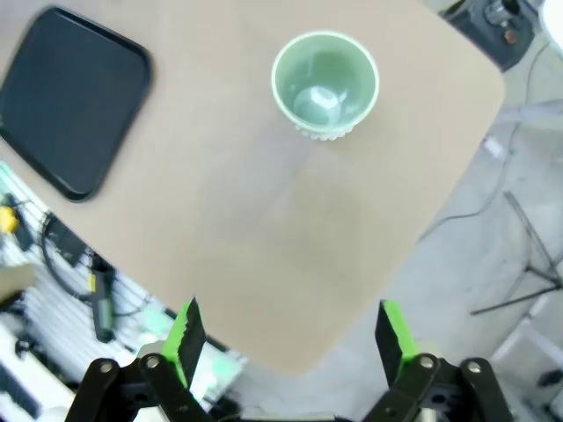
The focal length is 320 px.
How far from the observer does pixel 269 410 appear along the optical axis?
153.4 centimetres

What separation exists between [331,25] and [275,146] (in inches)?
7.37

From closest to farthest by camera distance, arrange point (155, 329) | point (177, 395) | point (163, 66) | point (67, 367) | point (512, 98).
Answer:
1. point (177, 395)
2. point (163, 66)
3. point (155, 329)
4. point (67, 367)
5. point (512, 98)

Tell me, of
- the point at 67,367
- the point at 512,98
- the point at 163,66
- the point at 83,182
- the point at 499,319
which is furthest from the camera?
the point at 499,319

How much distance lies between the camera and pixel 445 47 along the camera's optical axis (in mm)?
367

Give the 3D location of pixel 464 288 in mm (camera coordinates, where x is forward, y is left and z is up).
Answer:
(1337, -873, -327)

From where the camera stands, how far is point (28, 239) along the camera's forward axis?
61.7cm

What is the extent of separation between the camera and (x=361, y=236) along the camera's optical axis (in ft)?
1.402

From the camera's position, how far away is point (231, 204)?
429mm

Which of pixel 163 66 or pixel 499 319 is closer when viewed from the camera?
pixel 163 66

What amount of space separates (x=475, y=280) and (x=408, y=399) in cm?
155.7

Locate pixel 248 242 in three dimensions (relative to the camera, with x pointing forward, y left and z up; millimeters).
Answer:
(438, 47, -30)

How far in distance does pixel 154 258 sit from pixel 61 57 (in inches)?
15.09

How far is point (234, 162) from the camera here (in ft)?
1.371

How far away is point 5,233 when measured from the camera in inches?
24.51

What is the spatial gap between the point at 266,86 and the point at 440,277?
1275 millimetres

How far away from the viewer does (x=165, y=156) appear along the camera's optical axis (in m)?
0.421

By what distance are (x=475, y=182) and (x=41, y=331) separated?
1.708m

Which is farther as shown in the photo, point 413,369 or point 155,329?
point 155,329

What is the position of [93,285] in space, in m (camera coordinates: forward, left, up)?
(0.584, 0.398, -0.136)

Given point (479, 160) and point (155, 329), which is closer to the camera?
point (155, 329)

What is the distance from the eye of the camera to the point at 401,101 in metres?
0.389

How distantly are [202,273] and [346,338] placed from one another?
1.158m
